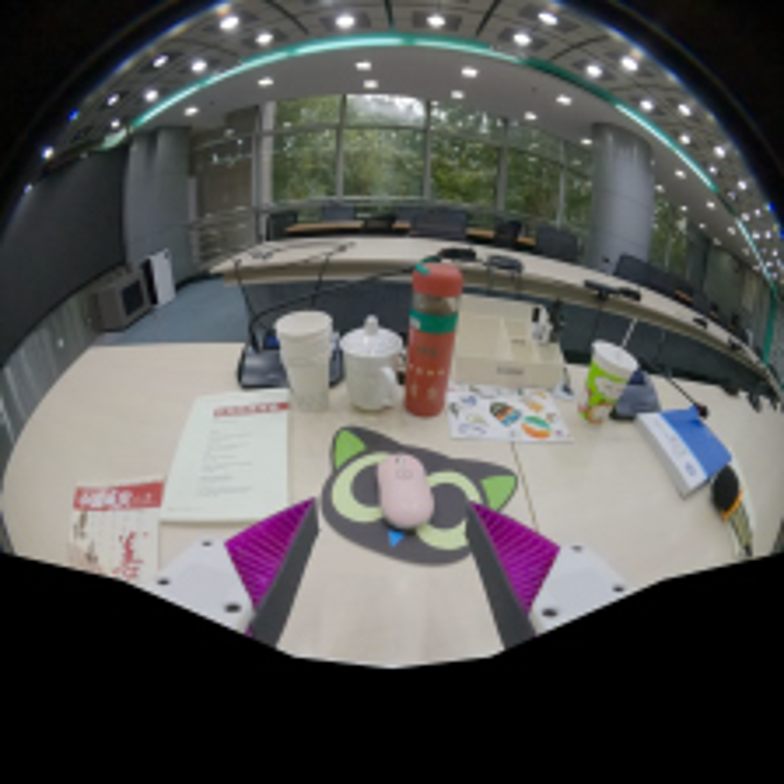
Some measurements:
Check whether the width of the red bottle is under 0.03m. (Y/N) N.
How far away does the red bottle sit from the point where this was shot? 0.361m.
